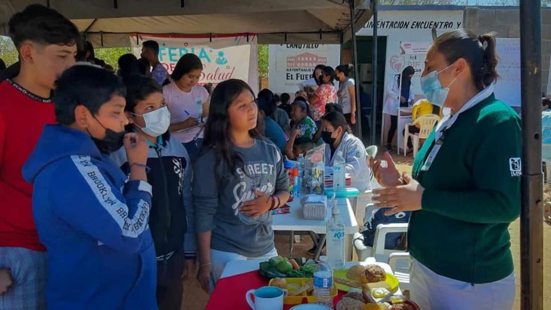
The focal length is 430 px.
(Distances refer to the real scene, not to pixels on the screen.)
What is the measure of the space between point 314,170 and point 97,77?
91.9 inches

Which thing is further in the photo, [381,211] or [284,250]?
[284,250]

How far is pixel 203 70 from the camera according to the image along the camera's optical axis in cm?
838

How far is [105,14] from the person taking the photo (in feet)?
15.4

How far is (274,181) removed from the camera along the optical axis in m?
2.35

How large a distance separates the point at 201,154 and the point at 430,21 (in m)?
10.2

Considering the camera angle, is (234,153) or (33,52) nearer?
(33,52)

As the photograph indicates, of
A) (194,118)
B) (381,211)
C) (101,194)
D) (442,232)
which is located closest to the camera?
(101,194)

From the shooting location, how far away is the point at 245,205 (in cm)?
220

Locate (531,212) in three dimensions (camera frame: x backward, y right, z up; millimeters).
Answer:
(-1279, 757, -171)

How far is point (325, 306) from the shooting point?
1.48 meters

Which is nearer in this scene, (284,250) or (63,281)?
(63,281)

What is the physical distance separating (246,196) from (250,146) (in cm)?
27

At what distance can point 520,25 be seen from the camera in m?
1.21

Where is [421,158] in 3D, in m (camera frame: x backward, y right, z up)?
(-1.85, 0.62, -0.02)

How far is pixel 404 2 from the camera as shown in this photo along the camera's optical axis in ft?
71.9

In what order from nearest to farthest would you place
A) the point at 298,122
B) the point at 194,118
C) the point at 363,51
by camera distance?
the point at 194,118, the point at 298,122, the point at 363,51

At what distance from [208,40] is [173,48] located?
70 centimetres

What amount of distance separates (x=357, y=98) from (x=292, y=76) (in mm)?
5986

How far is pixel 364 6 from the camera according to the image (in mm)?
4527

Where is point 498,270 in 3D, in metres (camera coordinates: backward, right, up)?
(-1.60, 0.83, -0.43)

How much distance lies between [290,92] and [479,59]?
9977 millimetres

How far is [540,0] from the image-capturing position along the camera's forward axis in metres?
1.19
